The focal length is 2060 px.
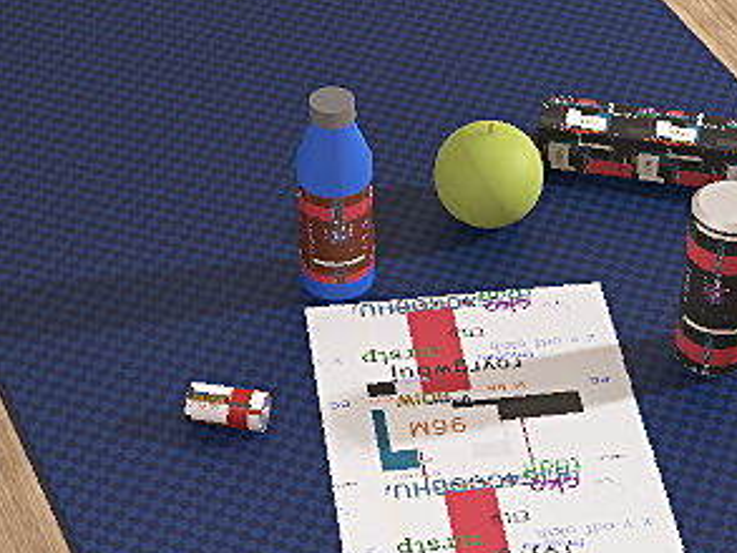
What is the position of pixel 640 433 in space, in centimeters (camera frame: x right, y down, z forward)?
(17.9, 10.4, 134.9)

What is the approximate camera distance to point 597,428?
1354 millimetres

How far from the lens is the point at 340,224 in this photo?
4.631ft

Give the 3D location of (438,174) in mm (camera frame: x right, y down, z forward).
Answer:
(51, -73, 1490)

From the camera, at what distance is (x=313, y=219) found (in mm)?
1414

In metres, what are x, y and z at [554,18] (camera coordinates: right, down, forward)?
(0.156, -0.215, 1.726)

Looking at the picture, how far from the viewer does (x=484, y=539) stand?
1280 millimetres

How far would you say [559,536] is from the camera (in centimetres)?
128.0

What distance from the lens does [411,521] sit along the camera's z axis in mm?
1292

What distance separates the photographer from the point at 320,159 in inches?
54.48

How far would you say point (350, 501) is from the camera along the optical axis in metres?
1.307

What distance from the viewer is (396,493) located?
1.311 metres
